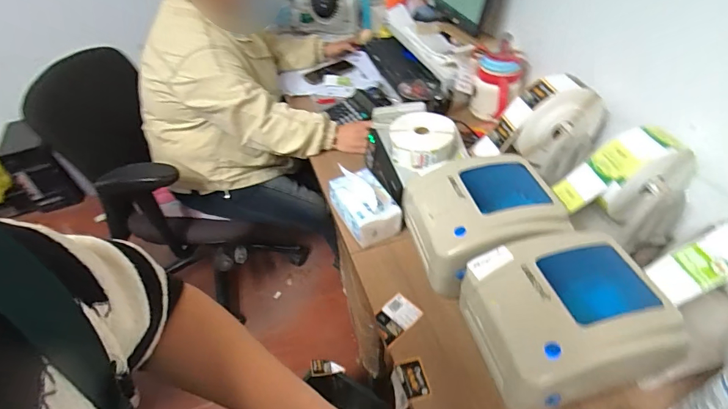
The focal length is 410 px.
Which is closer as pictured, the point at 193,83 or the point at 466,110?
the point at 193,83

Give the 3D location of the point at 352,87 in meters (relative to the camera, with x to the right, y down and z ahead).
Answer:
(-0.036, -0.349, 1.214)

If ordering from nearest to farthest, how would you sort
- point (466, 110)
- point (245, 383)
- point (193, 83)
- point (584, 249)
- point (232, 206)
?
point (245, 383), point (584, 249), point (193, 83), point (466, 110), point (232, 206)

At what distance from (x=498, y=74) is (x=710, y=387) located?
0.75 meters

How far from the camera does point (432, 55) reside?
1.16 m

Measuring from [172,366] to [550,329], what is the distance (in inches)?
16.81

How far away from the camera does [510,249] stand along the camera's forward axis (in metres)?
0.58

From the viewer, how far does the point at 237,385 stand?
359 millimetres

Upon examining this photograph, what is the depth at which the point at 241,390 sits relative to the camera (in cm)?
35.7

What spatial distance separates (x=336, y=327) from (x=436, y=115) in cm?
91.1

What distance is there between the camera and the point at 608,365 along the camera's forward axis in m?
0.48

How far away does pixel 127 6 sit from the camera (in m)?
1.52

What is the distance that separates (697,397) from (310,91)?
3.499 feet

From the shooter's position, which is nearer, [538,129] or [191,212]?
[538,129]

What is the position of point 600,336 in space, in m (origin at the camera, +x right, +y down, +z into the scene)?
(0.281, 0.157, 0.482)

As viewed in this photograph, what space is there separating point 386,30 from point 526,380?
3.838 ft

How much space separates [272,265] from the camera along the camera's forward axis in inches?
62.32

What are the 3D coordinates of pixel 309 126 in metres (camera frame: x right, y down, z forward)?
(-0.129, -0.185, 0.960)

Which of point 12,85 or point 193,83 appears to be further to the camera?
point 12,85

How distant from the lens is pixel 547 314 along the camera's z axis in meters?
0.52

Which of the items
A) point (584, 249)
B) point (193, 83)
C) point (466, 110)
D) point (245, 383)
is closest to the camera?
point (245, 383)

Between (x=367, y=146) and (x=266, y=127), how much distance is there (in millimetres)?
246

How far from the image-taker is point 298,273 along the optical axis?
159.0 centimetres
